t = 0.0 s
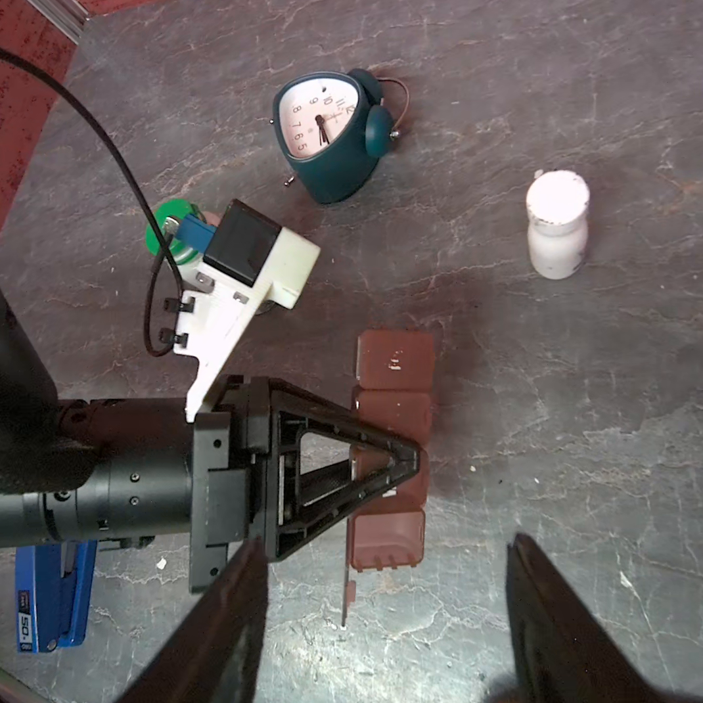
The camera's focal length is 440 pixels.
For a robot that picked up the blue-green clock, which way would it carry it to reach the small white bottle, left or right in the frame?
right
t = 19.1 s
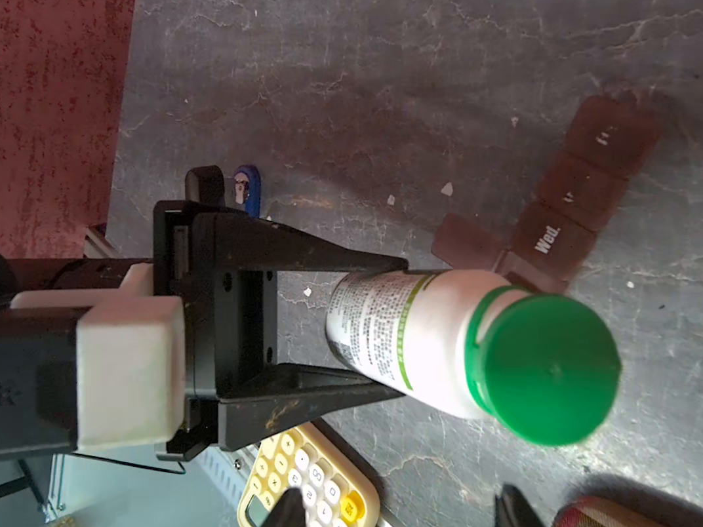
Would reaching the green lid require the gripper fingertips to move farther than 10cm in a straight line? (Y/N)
N.
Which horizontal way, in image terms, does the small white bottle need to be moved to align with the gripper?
left
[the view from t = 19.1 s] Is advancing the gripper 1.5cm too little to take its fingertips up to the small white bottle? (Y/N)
Y.
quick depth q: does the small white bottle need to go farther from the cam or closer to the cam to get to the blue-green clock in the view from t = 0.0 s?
farther
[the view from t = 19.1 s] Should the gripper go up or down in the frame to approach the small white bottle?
up
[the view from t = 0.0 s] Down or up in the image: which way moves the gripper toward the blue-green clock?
up
